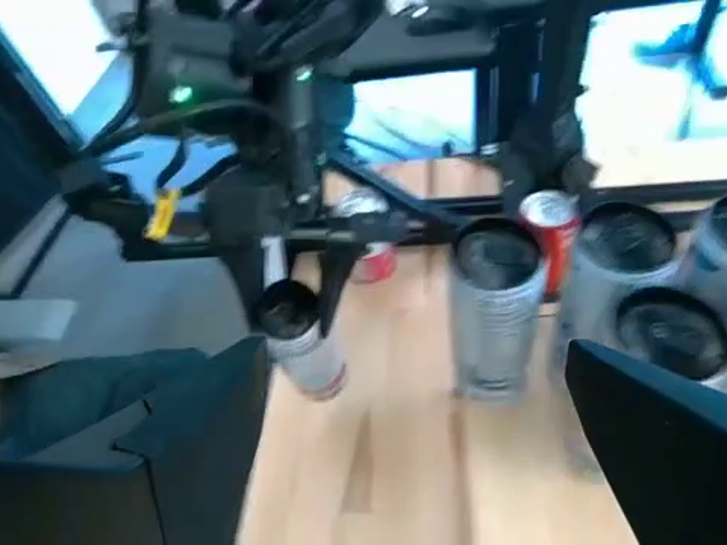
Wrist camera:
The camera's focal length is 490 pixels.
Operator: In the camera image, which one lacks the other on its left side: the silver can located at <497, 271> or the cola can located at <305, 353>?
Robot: the cola can
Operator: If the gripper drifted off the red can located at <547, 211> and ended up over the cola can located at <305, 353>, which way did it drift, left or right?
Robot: left
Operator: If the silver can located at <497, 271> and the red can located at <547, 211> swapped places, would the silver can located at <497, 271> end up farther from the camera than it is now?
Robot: yes
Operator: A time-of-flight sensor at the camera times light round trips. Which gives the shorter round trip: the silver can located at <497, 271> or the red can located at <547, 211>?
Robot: the silver can
